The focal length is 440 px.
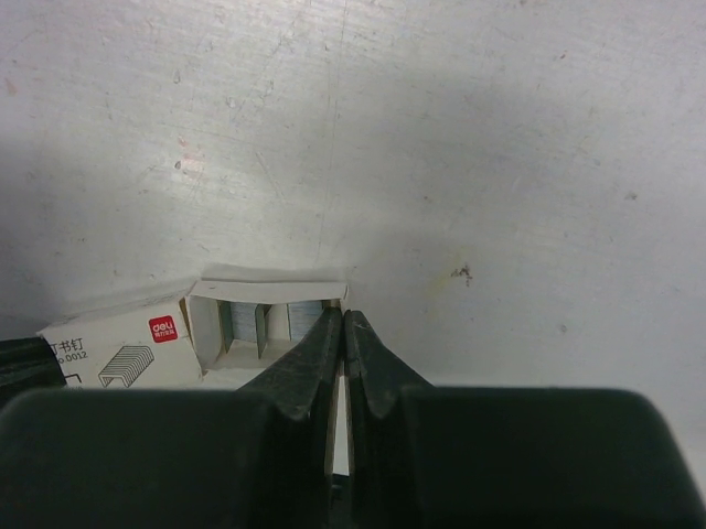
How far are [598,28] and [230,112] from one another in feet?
0.364

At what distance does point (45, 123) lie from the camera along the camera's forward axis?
0.134 meters

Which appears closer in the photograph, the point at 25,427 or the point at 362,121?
the point at 25,427

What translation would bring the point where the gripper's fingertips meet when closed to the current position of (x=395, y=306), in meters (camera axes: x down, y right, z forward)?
(-0.003, 0.019, 0.010)

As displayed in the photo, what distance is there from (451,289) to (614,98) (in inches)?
3.09

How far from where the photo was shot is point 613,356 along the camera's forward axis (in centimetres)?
16.7

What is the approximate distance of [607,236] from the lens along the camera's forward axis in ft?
0.487

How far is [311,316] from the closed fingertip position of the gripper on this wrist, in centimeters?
1.2

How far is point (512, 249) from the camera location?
0.493 feet

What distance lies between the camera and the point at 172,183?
141 millimetres

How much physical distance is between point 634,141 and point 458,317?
8.1 centimetres

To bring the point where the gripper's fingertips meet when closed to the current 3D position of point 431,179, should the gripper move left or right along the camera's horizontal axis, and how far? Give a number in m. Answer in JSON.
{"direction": "right", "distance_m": 0.029}

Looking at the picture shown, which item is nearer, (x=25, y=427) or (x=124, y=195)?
(x=25, y=427)

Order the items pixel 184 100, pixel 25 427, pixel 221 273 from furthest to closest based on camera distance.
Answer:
pixel 221 273
pixel 184 100
pixel 25 427

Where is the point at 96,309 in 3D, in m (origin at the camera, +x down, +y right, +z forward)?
(0.017, -0.094, 0.159)

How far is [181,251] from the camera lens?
15.0 centimetres

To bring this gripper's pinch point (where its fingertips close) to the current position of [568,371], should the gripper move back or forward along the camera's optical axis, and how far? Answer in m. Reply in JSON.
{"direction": "forward", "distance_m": 0.021}

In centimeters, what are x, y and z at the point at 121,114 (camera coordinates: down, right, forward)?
(-4.6, -7.0, 13.3)

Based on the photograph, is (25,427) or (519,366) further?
(519,366)

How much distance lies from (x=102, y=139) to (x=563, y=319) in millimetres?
170

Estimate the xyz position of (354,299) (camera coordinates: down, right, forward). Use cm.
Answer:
(1.3, 0.1, 15.8)

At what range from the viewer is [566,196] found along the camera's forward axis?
143mm

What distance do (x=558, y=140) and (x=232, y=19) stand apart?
0.105 m

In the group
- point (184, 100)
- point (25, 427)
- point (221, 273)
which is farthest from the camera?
point (221, 273)

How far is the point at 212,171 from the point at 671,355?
0.604ft

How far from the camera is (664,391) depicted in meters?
0.174

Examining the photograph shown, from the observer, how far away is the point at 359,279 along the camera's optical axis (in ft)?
0.507
